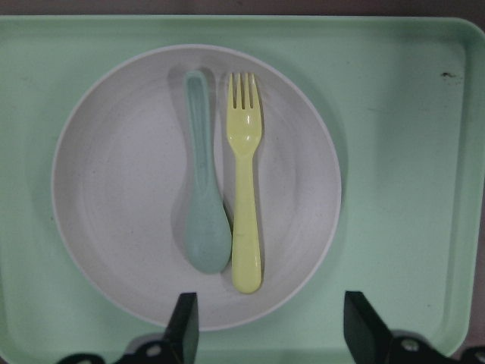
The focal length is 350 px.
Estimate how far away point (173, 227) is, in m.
0.272
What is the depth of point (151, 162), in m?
0.263
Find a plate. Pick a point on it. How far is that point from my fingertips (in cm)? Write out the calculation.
Where the fingertips would meet: pixel (269, 309), depth ≈ 16.0 cm
Plate: pixel (122, 167), depth ≈ 26.2 cm
Ahead = object depth − fingertip depth = 26.2 − 16.0 = 10.2 cm
Right of the fingertips ≈ -10.2 cm
Down from the fingertips ≈ -6.9 cm
Distance = √(ahead² + right² + down²) = √(10.2² + (-10.2)² + (-6.9)²) = 16.0 cm
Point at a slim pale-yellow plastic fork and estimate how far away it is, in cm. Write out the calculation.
Position in the image: (245, 123)
Opposite edges: (244, 76), (244, 293)
Span in pixels = 293 − 76 = 217 px
Actual span ≈ 16.1 cm
Distance = focal length × actual span ÷ span in pixels = 350 × 16.1 ÷ 217 = 26.0 cm
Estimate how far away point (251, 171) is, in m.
0.259
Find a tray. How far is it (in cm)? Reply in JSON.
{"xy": [395, 85], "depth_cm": 26.4}
